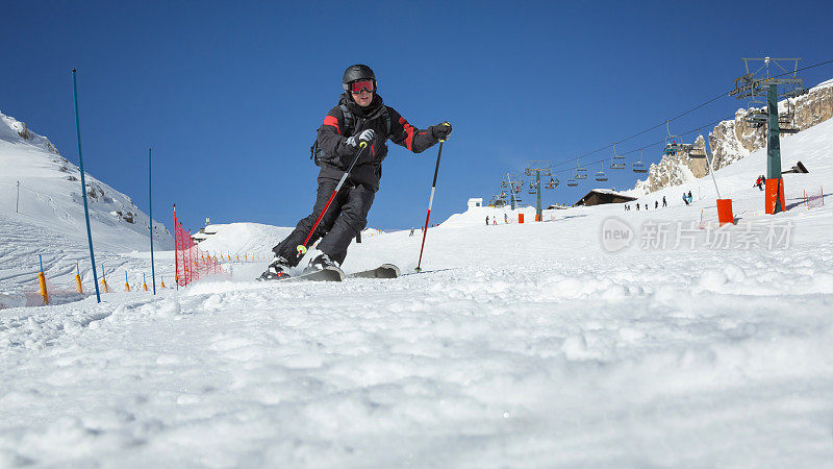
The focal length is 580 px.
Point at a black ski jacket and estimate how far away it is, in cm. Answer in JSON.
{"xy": [377, 147], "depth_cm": 454.5}
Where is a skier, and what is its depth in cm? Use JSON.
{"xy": [362, 181], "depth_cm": 457.2}
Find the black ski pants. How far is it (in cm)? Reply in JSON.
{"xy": [331, 222], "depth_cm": 451.8}
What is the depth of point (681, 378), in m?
1.486
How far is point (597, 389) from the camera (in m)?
1.482
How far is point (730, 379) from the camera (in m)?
1.475
